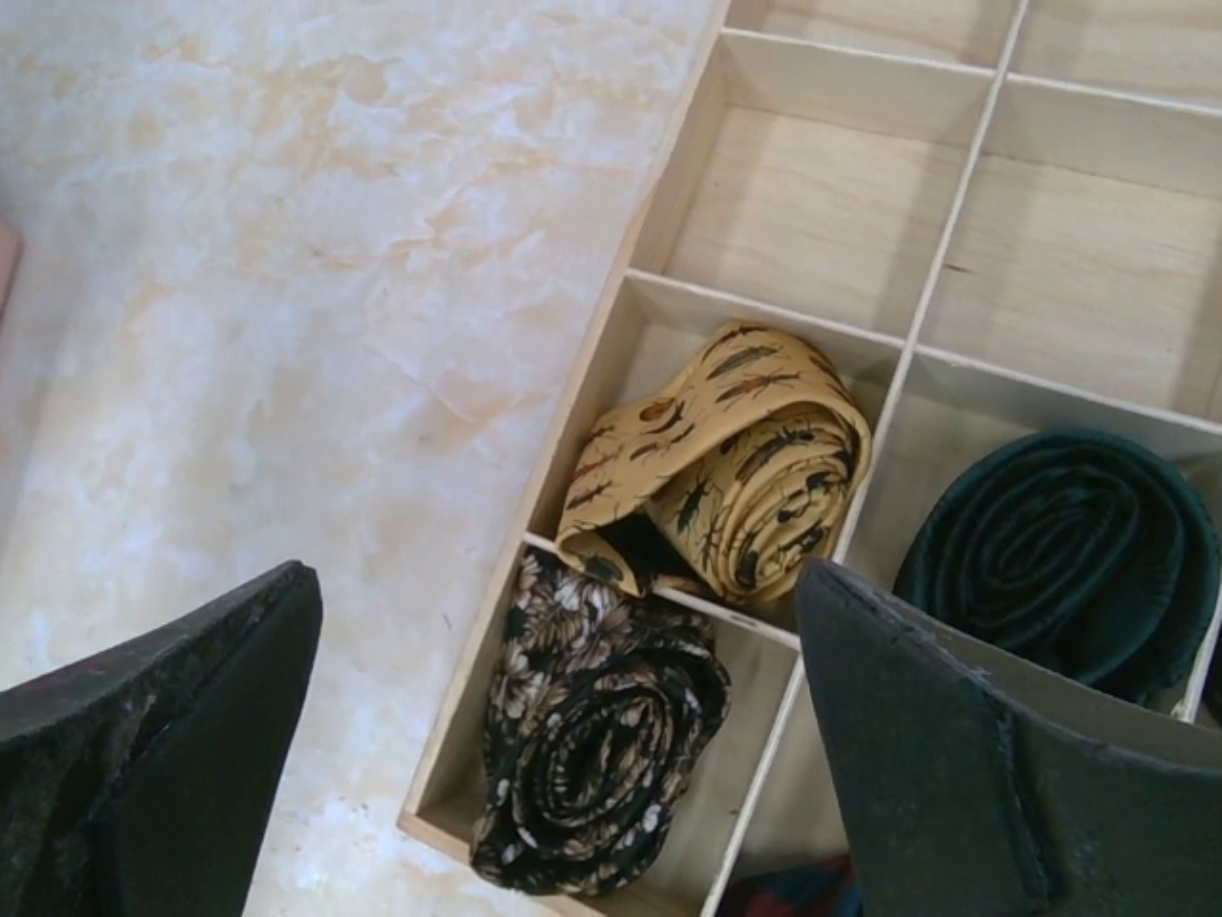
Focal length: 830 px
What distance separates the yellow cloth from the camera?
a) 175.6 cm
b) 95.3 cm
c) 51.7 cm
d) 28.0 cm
d
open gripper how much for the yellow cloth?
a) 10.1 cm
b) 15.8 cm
a
